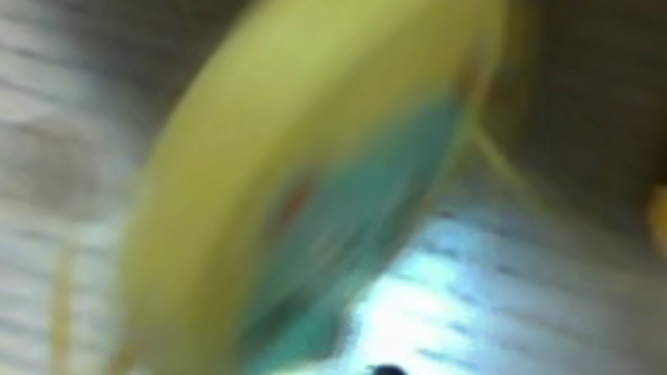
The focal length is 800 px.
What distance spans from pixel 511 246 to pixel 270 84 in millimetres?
41

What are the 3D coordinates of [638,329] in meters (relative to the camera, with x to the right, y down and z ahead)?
(0.041, 0.019, 0.113)

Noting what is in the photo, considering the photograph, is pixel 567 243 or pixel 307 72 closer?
pixel 307 72

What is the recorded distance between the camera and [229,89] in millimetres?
91

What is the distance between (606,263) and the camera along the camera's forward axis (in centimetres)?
10.8

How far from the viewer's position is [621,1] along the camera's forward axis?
8.9 cm

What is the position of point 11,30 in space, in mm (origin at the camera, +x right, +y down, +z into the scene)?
(-40, -19, 95)

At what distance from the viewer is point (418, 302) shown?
0.113 metres

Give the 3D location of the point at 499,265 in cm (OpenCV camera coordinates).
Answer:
(2.2, 1.0, 10.9)

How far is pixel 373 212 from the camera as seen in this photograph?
0.323ft

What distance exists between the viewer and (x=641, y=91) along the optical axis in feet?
0.311

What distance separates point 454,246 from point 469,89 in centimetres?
2.3

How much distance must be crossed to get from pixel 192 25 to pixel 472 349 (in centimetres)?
6.0

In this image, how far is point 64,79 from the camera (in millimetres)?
98

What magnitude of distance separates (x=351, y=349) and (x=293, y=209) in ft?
0.113

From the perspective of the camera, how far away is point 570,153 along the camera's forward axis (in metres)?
0.099

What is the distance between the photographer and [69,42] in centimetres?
9.5

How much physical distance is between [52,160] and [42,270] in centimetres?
1.9
